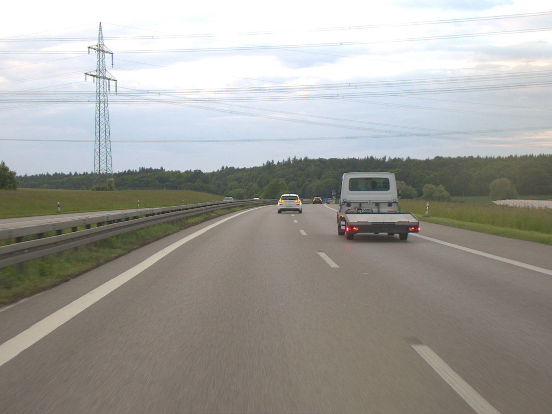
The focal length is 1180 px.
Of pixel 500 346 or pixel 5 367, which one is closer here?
pixel 5 367

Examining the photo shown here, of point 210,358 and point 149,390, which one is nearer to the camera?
point 149,390

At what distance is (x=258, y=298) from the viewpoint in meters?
17.0

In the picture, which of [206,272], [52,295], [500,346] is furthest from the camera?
[206,272]

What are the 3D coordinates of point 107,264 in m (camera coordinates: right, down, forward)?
(-3.42, 1.17, 23.94)

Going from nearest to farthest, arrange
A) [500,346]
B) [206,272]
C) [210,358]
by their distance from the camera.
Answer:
[210,358], [500,346], [206,272]

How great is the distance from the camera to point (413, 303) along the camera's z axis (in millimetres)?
16475

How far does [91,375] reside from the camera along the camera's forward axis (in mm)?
9737

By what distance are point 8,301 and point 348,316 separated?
15.5 ft

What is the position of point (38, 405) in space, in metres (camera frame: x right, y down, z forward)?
(-1.69, 1.41, 8.40)

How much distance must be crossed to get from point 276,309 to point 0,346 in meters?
4.74

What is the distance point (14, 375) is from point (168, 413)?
87.1 inches

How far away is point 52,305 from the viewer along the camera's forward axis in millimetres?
15663

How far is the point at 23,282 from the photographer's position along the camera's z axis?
18871 millimetres

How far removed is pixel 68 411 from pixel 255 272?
14.1 metres

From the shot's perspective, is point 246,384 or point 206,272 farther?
point 206,272

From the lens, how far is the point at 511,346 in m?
11.9

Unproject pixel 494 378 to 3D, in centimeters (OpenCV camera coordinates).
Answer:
(180, 141, 980)

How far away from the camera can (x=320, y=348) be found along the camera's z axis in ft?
38.3

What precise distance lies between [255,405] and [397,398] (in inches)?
42.6

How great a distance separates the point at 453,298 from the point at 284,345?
587 centimetres

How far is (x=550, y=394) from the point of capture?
9070 millimetres

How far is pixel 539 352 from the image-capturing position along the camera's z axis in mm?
11508
